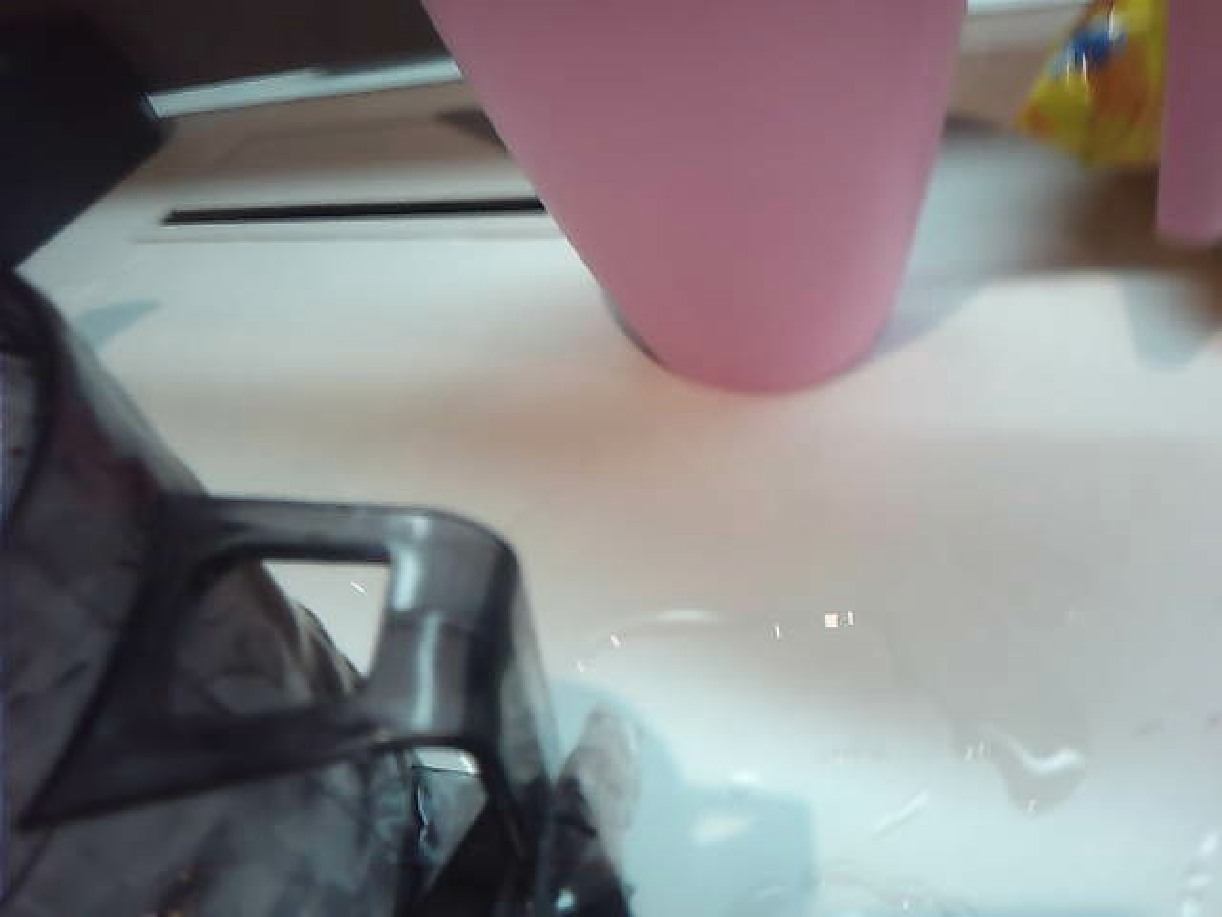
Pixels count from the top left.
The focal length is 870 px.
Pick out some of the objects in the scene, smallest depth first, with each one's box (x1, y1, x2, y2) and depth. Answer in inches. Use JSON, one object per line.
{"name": "pink plastic cup", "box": [424, 0, 964, 390], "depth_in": 8.1}
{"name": "yellow snack bag", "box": [1018, 0, 1167, 168], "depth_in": 9.3}

